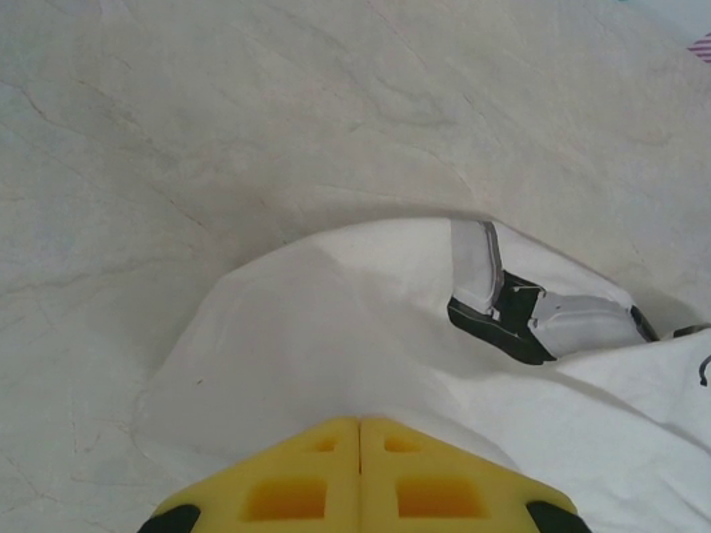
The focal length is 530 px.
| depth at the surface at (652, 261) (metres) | 0.439 |
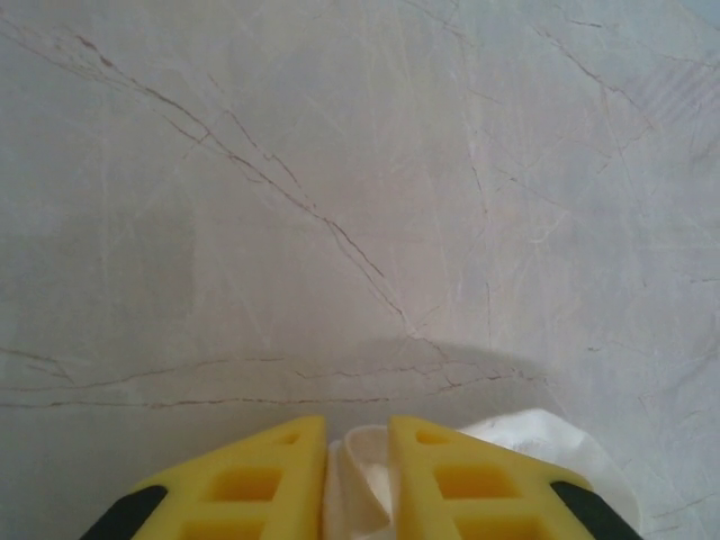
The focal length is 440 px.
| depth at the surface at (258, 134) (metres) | 0.092 |
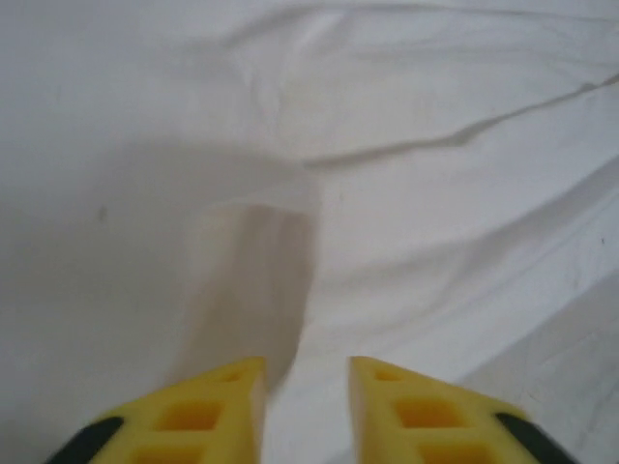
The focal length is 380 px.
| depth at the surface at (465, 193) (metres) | 0.197 |
